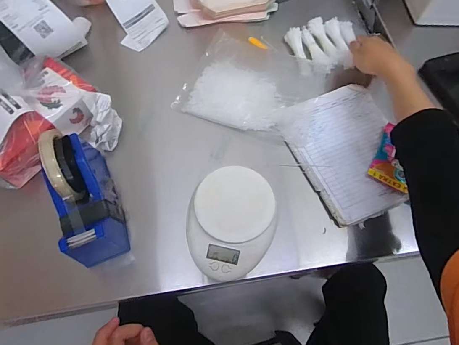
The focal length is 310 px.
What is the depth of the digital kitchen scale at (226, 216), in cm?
41.3
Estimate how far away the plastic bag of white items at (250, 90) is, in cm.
52.3
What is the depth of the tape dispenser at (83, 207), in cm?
39.3
